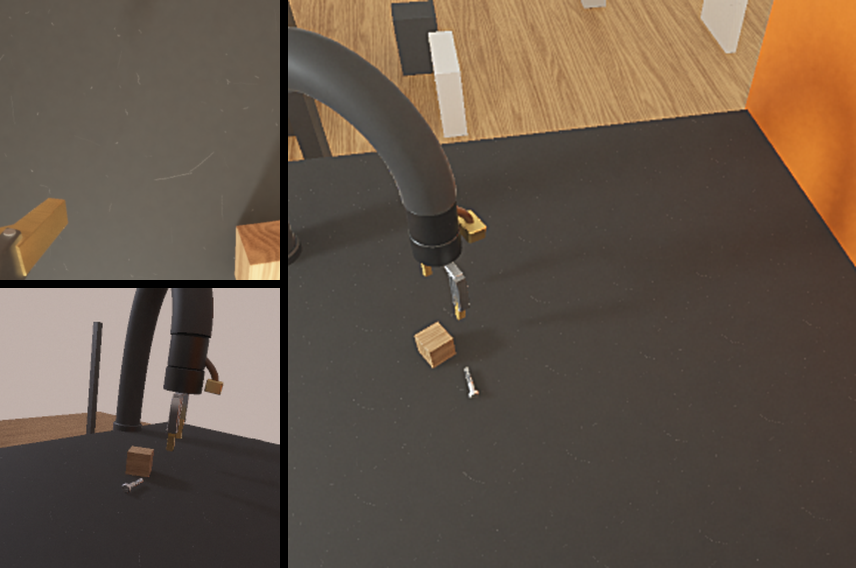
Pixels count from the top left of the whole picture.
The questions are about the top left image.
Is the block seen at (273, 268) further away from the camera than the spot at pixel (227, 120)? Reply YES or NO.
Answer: NO.
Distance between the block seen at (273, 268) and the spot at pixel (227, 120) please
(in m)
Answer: 0.090 m.
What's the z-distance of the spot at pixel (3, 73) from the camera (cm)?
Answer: 17.3 cm.
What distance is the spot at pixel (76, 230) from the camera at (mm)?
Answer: 190 mm.
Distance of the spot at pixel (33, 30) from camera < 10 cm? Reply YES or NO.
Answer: NO.
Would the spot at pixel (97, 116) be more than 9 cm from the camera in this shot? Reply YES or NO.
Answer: YES.
